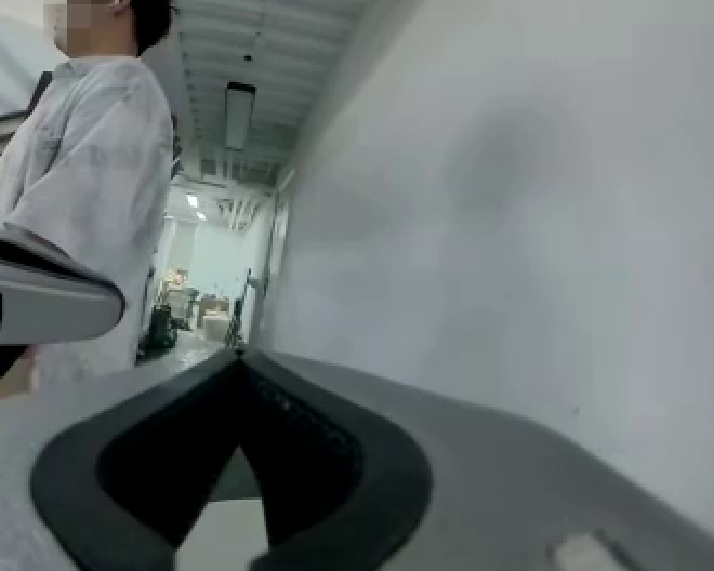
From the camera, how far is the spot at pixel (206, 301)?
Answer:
3.758 m
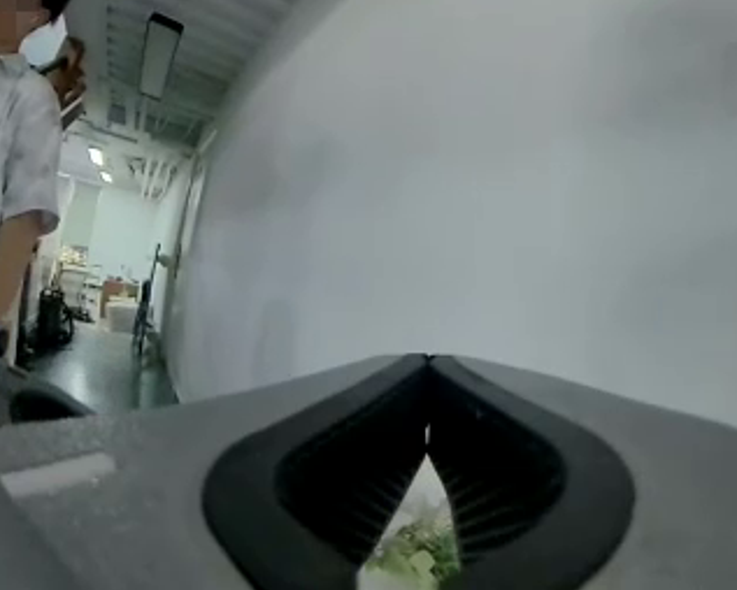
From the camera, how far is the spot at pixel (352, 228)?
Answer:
0.766 m
